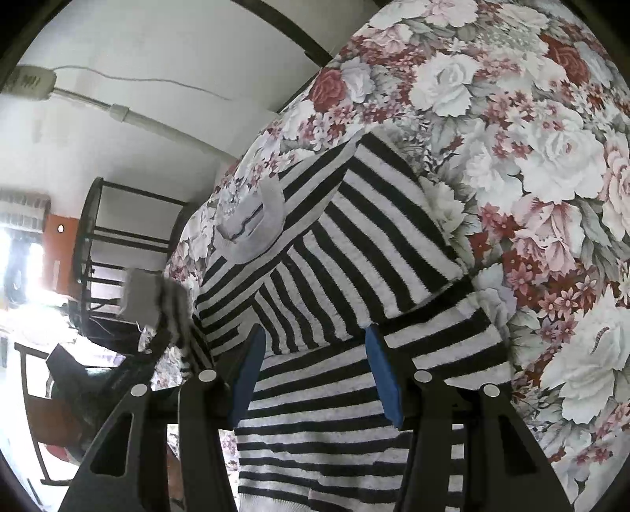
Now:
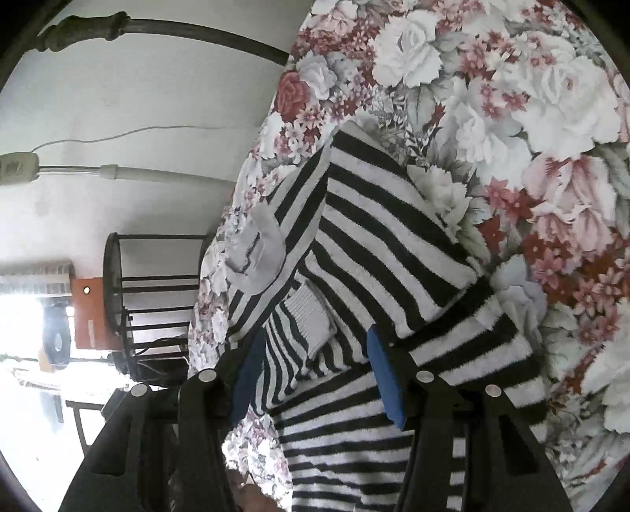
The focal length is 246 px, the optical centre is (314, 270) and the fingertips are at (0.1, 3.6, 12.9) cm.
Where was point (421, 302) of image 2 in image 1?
[412, 288]
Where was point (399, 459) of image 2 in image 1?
[363, 440]
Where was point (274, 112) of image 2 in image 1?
[307, 99]
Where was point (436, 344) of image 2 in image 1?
[417, 329]
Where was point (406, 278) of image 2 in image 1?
[401, 267]
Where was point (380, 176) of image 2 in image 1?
[398, 179]
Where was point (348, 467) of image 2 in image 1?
[308, 447]
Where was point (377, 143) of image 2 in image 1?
[400, 152]
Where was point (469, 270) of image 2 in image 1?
[458, 268]
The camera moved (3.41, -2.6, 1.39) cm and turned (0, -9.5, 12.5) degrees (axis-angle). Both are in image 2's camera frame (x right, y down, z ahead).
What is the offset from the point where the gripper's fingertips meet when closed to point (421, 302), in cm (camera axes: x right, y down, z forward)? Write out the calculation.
Same point in image 1: (412, 288)
Lens distortion: small
Without the rotation = (412, 288) rotated by (0, 9.5, -12.5) degrees = (465, 261)
Shift in x = 465 − 421 = 44 px
Pixels from centre = 465 − 314 = 151 px
Depth = (focal length × move right − pixels from centre × move ahead) / shift = (246 × 3.41 − 151 × 1.39) / 44 = (838.86 − 209.89) / 44 = 628.97 / 44 = 14.3 cm
Right of the camera ≈ 6.7 cm
Down from the camera ≈ 2.0 cm
Offset = (right, down, depth) − fingertips = (6.7, 2.0, 14.3) − (0.1, 3.6, 12.9) = (6.6, -1.6, 1.4) cm
If I closed now, would that point be between the fingertips? no
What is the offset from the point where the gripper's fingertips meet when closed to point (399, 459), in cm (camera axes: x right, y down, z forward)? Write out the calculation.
Same point in image 1: (363, 440)
Lens distortion: too large to triangulate
Depth by eye ≈ 16.0 cm
Right of the camera ≈ 7.5 cm
Down from the camera ≈ 16.8 cm
Offset = (right, down, depth) − fingertips = (7.5, 16.8, 16.0) − (0.1, 3.6, 12.9) = (7.4, 13.2, 3.1) cm
If I closed now, would that point be between the fingertips? no
